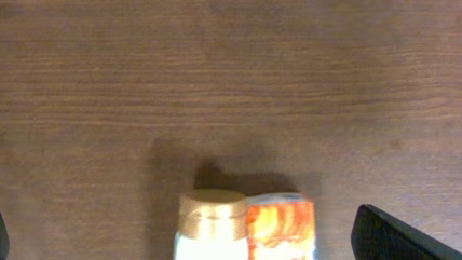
how far to the small orange box at column 281, row 219 from the fingertips
[millimetres] Roughly is fine. Format: JSON

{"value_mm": 177}

